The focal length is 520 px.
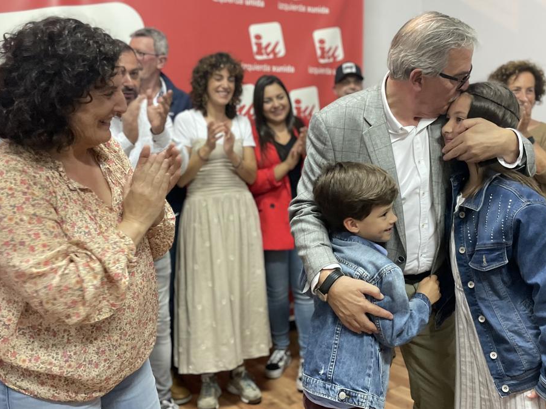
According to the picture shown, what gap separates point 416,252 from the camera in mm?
1520

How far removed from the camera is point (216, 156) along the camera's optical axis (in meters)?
2.79

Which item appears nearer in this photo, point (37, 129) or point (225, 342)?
point (37, 129)

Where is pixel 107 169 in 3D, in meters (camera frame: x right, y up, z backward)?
(-0.41, 0.09, -1.31)

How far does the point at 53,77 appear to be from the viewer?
3.50 feet

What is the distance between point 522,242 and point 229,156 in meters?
1.75

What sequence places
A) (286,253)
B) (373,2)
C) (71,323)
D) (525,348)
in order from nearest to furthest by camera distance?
(71,323), (525,348), (286,253), (373,2)

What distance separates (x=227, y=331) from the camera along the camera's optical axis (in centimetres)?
278

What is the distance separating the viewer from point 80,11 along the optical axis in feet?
9.90

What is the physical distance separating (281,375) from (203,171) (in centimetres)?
132

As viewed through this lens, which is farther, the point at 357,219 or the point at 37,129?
the point at 357,219

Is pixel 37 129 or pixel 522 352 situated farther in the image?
pixel 522 352

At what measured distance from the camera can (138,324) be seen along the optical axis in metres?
1.24

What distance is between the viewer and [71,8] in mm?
3006

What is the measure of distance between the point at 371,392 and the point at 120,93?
951 mm

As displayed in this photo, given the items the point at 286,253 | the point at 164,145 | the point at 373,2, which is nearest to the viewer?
the point at 164,145

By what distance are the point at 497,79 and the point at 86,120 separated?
2233 millimetres

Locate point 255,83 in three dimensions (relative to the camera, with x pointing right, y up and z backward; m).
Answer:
(-0.12, 0.85, -3.64)

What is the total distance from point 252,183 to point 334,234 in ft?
4.96

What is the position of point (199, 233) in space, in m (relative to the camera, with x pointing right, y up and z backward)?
(-0.39, -0.15, -2.76)

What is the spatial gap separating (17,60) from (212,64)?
1861mm

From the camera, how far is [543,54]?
331cm

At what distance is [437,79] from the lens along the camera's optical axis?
139 centimetres
